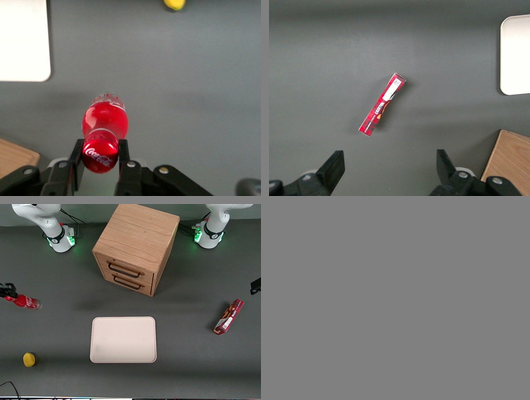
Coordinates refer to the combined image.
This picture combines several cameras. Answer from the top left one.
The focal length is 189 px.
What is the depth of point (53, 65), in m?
0.56
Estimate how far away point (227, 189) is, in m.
0.67
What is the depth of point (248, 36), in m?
0.55
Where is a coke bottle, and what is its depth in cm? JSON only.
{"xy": [103, 136], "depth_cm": 13.7}
